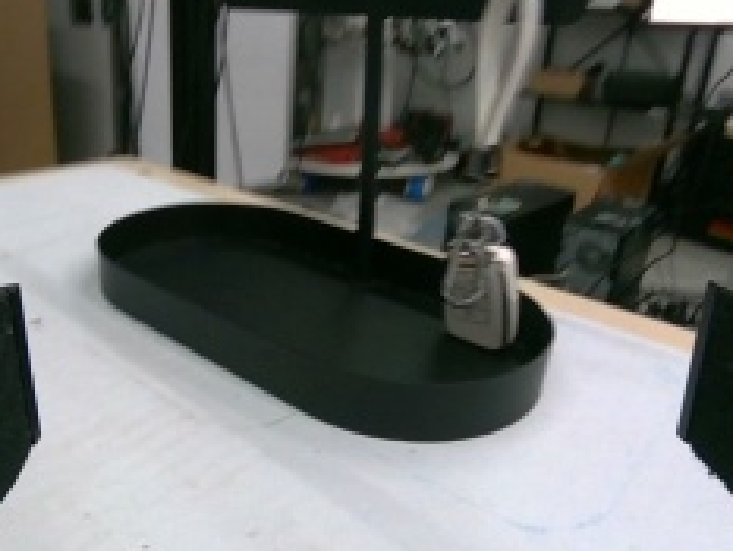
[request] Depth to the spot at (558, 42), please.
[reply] The camera is 3.179 meters from the spot at (558, 42).
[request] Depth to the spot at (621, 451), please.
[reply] The camera is 0.313 meters from the spot at (621, 451).
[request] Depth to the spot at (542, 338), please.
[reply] The camera is 0.367 meters from the spot at (542, 338).
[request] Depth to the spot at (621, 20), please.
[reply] The camera is 3.011 meters from the spot at (621, 20).
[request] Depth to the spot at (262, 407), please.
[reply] The camera is 0.316 meters from the spot at (262, 407).
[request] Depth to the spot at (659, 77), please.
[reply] The camera is 2.794 meters from the spot at (659, 77).
